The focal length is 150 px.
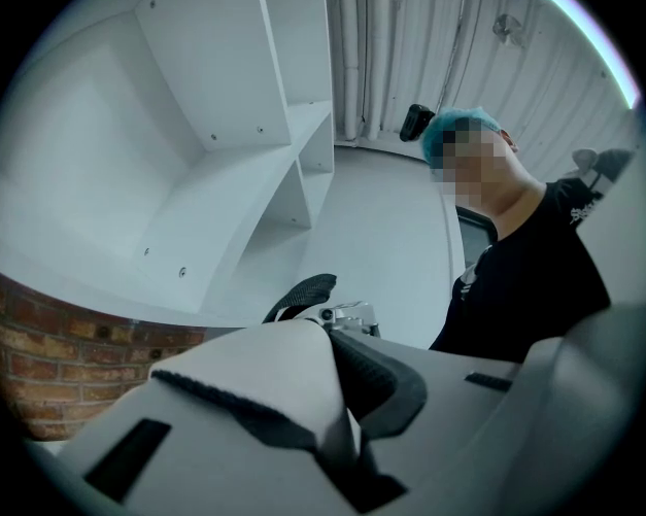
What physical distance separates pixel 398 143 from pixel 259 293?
4.914ft

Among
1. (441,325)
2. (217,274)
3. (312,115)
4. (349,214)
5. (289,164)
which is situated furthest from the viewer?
(349,214)

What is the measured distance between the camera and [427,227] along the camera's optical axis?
87.2cm

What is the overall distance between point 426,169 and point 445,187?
9.99 inches

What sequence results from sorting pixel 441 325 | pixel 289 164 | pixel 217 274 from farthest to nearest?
pixel 441 325
pixel 289 164
pixel 217 274

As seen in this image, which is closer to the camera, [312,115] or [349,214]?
[312,115]

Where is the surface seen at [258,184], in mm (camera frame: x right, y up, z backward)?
(-100, 113, -216)

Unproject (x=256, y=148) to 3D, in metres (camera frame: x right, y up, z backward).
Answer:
(-0.131, 0.214, -0.254)

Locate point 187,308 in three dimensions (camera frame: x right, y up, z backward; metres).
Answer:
(-0.157, -0.059, -0.142)

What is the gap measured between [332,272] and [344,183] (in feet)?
2.212

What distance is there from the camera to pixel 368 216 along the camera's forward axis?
0.922 m

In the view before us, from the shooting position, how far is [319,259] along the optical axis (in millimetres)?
832

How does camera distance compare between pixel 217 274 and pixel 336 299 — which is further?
pixel 336 299

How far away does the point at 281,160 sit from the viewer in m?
0.236

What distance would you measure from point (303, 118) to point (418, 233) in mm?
861

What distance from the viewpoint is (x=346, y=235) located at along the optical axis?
2.880 ft

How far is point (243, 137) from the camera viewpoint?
0.244 m

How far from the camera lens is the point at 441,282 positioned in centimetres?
72.9

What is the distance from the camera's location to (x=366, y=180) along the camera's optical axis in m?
1.059

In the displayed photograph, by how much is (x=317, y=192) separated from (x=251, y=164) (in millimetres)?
373

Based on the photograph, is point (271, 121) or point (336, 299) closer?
point (271, 121)

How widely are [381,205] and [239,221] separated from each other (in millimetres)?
957

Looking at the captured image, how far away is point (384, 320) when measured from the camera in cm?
68.2
